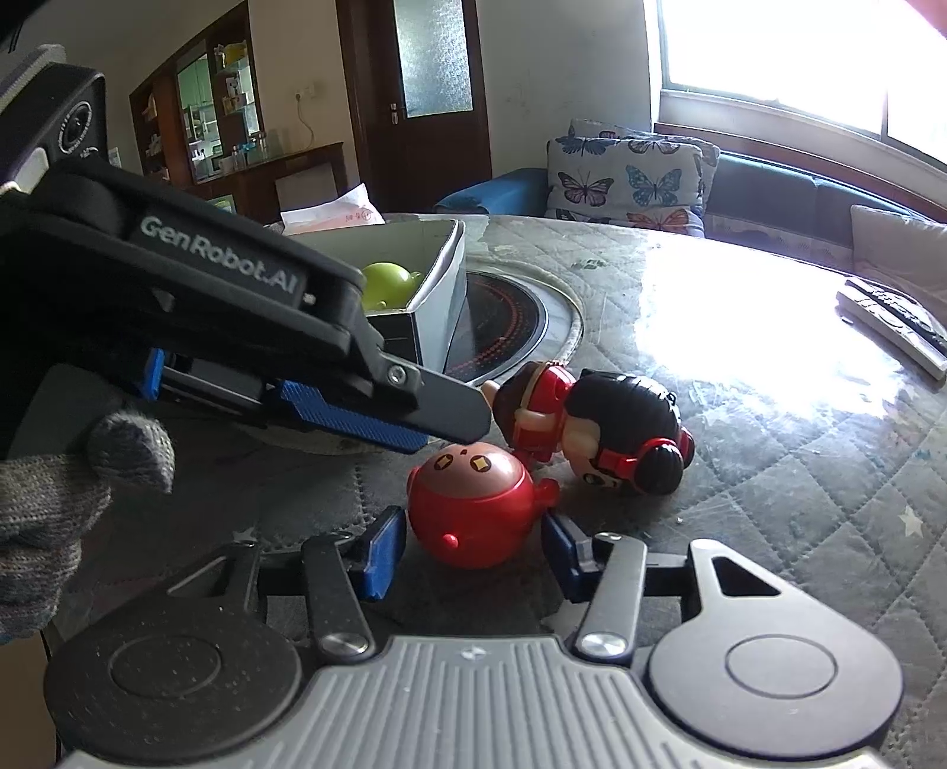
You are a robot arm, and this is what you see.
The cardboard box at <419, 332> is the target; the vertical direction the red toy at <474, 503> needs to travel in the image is up.
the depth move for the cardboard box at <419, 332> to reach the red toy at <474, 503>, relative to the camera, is closer
